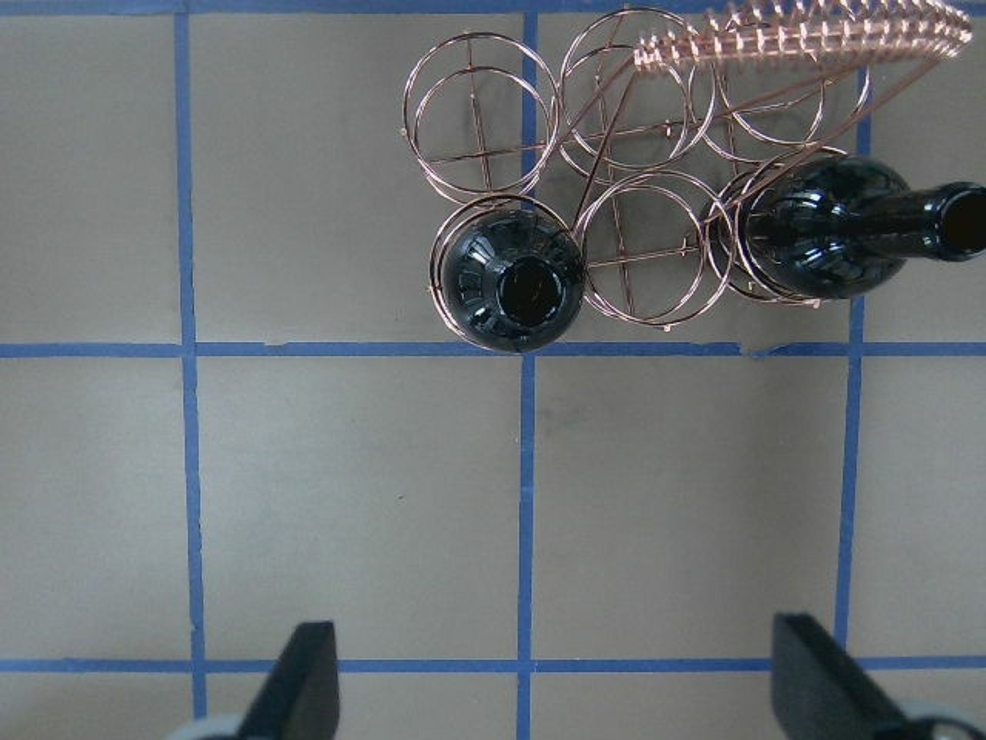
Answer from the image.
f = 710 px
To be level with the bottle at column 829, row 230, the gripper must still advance 18 cm.
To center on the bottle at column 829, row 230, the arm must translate right.
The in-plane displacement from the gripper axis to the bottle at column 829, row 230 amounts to 14 cm to the right and 11 cm up.
